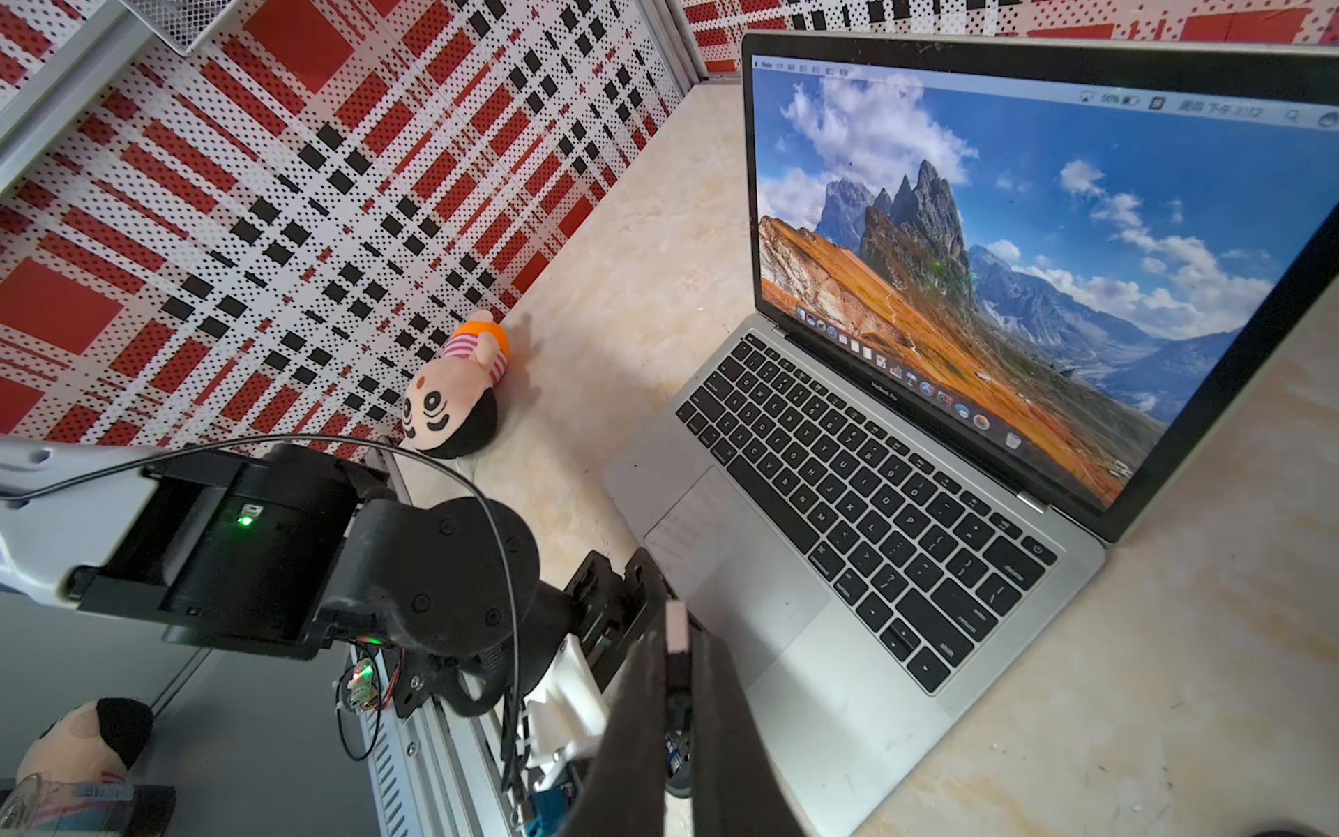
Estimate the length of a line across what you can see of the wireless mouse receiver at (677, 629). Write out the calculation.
Physical size ~ 1.1 cm
Endpoints: (676, 600), (678, 653)
Apparent size = sqrt((678 - 676)**2 + (653 - 600)**2) = 53 px
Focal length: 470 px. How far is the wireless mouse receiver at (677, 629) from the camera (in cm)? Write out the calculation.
Distance from the camera = focal length * physical size / apparent size = 470 * 1.1 / 53 = 9.8 cm
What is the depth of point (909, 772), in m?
0.253
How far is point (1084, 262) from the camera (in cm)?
20.6
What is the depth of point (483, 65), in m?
0.617
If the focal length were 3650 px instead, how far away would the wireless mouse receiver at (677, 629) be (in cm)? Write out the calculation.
Distance from the camera = focal length * physical size / apparent size = 3650 * 1.1 / 53 = 75.8 cm
